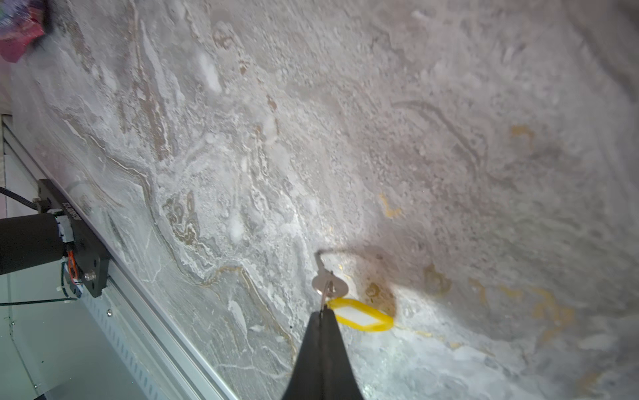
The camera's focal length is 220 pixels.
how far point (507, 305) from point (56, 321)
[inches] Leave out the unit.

25.7

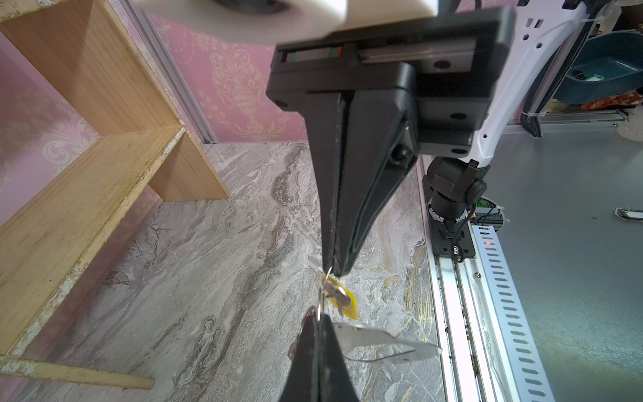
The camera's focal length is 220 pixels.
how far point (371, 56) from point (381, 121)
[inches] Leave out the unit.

1.2

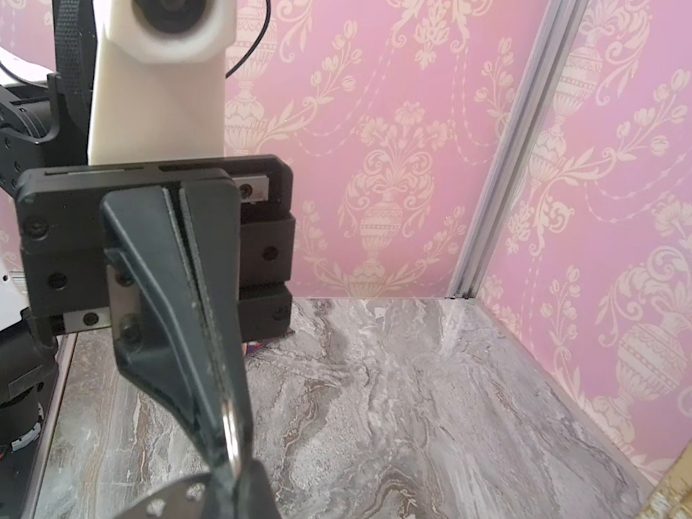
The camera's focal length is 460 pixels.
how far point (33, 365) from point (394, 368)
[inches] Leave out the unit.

19.8

